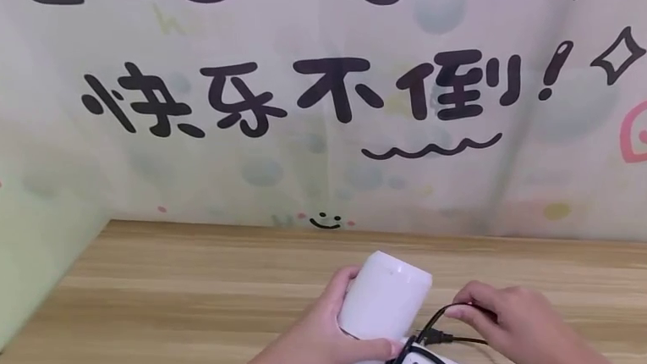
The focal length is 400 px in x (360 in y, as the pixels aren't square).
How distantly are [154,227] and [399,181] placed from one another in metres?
0.433

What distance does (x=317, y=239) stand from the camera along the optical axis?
72.0 centimetres

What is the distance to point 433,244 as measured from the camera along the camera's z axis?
27.18 inches

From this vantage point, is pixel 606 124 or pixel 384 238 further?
pixel 384 238

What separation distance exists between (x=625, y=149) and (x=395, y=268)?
0.474m

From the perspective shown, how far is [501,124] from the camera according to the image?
53.1 cm

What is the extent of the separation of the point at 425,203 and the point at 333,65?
287 millimetres

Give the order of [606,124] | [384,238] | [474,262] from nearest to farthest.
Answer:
[606,124], [474,262], [384,238]

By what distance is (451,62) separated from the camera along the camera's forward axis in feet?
1.542

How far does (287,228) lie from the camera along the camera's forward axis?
2.427ft

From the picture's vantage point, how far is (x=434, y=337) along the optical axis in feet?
1.745

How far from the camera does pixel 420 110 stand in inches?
20.51

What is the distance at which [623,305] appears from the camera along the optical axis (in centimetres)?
55.3

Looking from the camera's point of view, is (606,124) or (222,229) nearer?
(606,124)

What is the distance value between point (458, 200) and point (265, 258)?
0.335m

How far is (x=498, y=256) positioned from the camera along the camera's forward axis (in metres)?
0.662

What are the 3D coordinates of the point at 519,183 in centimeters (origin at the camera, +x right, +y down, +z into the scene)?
(31.3, 0.1, 60.6)

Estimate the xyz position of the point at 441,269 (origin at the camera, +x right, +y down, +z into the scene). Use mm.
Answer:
(192, 158, 634)

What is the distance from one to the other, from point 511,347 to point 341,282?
156mm

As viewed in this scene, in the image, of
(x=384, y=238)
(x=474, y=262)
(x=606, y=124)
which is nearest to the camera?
(x=606, y=124)

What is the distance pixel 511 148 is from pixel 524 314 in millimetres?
331

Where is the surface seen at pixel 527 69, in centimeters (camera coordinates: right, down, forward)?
(25.2, -15.5, 47.7)

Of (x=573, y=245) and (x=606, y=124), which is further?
(x=573, y=245)
